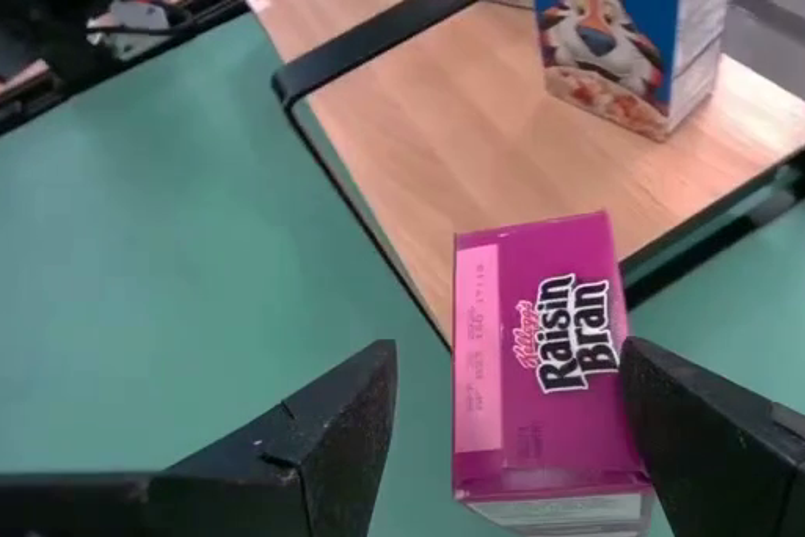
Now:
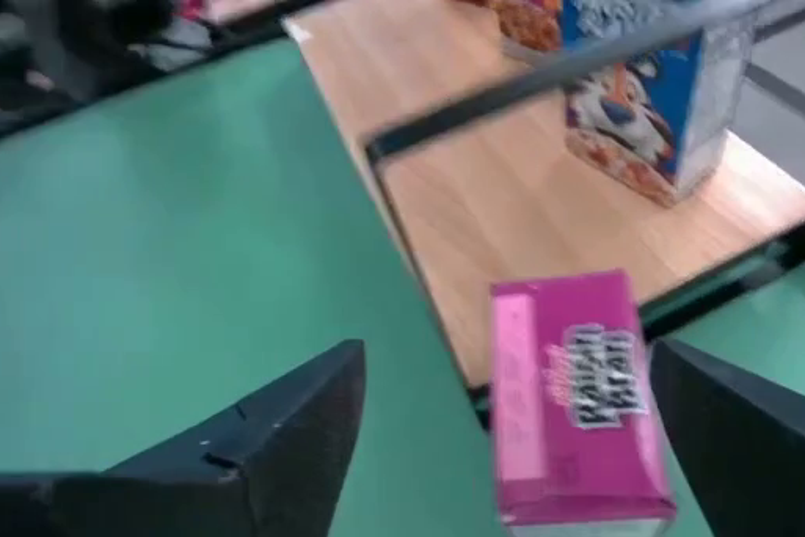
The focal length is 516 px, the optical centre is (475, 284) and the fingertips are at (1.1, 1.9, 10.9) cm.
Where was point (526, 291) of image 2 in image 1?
[495, 241]
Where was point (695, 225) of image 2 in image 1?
[695, 158]
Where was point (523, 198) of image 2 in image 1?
[506, 151]
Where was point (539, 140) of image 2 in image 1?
[517, 86]
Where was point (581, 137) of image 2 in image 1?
[561, 75]
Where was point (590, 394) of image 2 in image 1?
[558, 354]
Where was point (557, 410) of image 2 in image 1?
[521, 373]
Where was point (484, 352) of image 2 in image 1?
[452, 313]
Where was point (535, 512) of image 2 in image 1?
[491, 488]
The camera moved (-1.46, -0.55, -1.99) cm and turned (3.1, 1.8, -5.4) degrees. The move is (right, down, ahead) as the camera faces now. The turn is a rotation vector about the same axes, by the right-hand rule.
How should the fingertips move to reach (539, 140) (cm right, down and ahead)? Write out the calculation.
In image 1: (517, 86)
Lens distortion: small
Without the rotation = (517, 86) rotated by (-3.1, -1.8, 5.4) degrees = (517, 122)
Shift in x = 517 − 539 = -22 px
Pixels from centre = 517 − 475 = 42 px
Depth = (focal length × move right − pixels from centre × move ahead) ÷ shift = (516 × (-1.46) − 42 × (-1.99)) ÷ (-22) = (-753.36 − (-83.58)) ÷ (-22) = -669.78 ÷ (-22) = 30.4 cm
Right of the camera = (x − centre x) × depth ÷ focal length = (539 − 475) × 30.4 ÷ 516 = 3.8 cm
Down from the camera = (y − centre y) × depth ÷ focal length = (140 − 284) × 30.4 ÷ 516 = -8.5 cm
From the fingertips = (right, down, depth) − fingertips = (3.8, -8.5, 30.4) − (1.1, 1.9, 10.9) = (2.7, -10.4, 19.5) cm
Between the fingers? no
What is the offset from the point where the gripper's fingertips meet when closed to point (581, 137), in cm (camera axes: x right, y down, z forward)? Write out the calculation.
In image 1: (561, 75)
Lens distortion: small
Without the rotation = (561, 75) rotated by (-3.1, -1.8, 5.4) degrees = (560, 116)
Shift in x = 560 − 581 = -21 px
Pixels from centre = 560 − 475 = 85 px
Depth = (focal length × move right − pixels from centre × move ahead) ÷ shift = (516 × (-1.46) − 85 × (-1.99)) ÷ (-21) = (-753.36 − (-169.15)) ÷ (-21) = -584.21 ÷ (-21) = 27.8 cm
Right of the camera = (x − centre x) × depth ÷ focal length = (581 − 475) × 27.8 ÷ 516 = 5.7 cm
Down from the camera = (y − centre y) × depth ÷ focal length = (137 − 284) × 27.8 ÷ 516 = -7.9 cm
From the fingertips = (right, down, depth) − fingertips = (5.7, -7.9, 27.8) − (1.1, 1.9, 10.9) = (4.6, -9.8, 16.9) cm
Between the fingers? no
